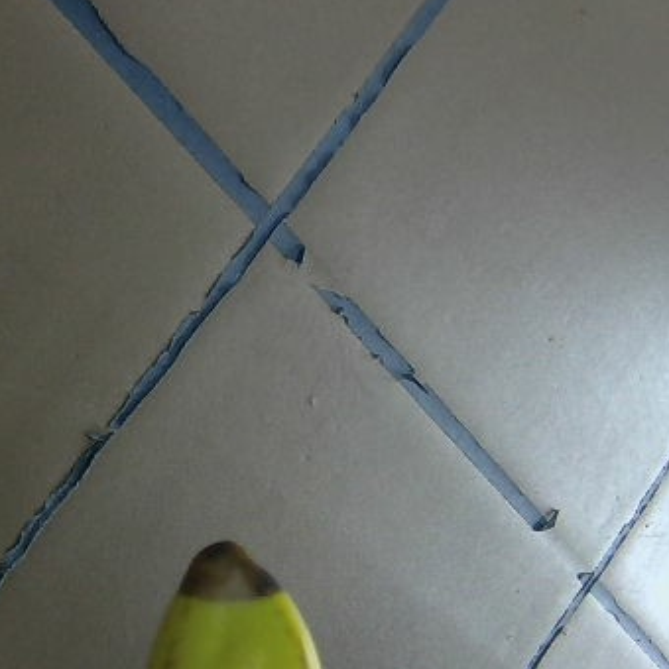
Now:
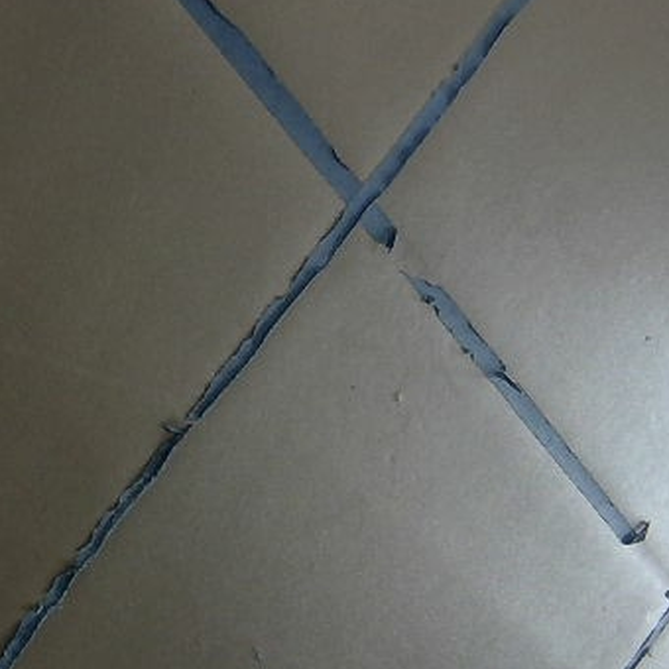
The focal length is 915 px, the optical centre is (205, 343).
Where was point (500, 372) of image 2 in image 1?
[409, 375]
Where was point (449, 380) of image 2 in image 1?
[360, 384]
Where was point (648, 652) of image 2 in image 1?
[562, 630]
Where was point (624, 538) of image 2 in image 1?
[535, 525]
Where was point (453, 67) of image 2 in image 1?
[354, 96]
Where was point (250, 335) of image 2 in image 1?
[167, 348]
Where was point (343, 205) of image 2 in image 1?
[252, 226]
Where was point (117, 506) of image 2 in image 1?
[43, 510]
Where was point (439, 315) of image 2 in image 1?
[349, 324]
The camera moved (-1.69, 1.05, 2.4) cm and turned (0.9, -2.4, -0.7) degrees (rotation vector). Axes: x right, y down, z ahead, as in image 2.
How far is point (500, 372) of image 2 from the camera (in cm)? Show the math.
Match in image 1: (409, 375)
Lens distortion: small
Without the rotation = (409, 375) rotated by (-0.9, 2.4, 0.7) degrees = (449, 393)
Disparity in x = 449 - 500 = -51 px
Pixels from centre = 449 - 205 = 244 px
Depth = (focal length * move right - pixels from centre * move ahead) / disparity = (915 * (-1.69) - 244 * 2.4) / (-51) = (-1546.35 - 585.6) / (-51) = -2131.95 / (-51) = 41.8 cm
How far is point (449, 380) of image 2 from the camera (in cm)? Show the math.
Match in image 1: (360, 384)
Lens distortion: small
Without the rotation = (360, 384) rotated by (-0.9, 2.4, 0.7) degrees = (399, 401)
Disparity in x = 399 - 449 = -50 px
Pixels from centre = 399 - 205 = 194 px
Depth = (focal length * move right - pixels from centre * move ahead) / disparity = (915 * (-1.69) - 194 * 2.4) / (-50) = (-1546.35 - 465.6) / (-50) = -2011.95 / (-50) = 40.2 cm
